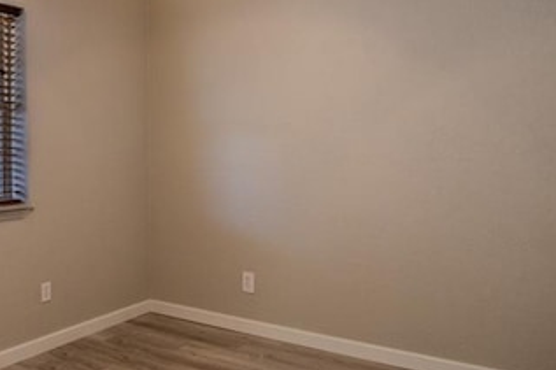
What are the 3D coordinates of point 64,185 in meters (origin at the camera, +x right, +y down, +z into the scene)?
(-1.41, 0.00, 3.28)

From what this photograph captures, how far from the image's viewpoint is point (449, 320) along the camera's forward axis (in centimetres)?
306

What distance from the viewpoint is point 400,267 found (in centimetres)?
315

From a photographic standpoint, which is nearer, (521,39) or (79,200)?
(521,39)

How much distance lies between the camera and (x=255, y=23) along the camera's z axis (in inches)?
137

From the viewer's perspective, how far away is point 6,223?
2.94 metres

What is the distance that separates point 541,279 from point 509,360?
46cm

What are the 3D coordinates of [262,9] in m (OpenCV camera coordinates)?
(-0.12, -1.19, 3.45)

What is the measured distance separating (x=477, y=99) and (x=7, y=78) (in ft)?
8.82

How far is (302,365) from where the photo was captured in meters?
3.16

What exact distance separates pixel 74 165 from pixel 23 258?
675mm

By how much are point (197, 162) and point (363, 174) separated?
1251 millimetres

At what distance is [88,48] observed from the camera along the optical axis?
3392mm

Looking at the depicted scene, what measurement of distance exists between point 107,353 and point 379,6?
2678 mm

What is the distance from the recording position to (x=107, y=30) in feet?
11.6

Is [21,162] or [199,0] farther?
[199,0]

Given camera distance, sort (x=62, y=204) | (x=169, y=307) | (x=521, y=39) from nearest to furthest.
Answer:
1. (x=521, y=39)
2. (x=62, y=204)
3. (x=169, y=307)

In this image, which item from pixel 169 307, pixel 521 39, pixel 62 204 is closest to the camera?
pixel 521 39

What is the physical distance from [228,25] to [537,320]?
8.35 feet

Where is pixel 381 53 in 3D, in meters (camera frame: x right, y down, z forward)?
(0.60, -0.78, 3.11)

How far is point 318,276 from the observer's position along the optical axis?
3.40m

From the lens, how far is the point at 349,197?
3.26 metres
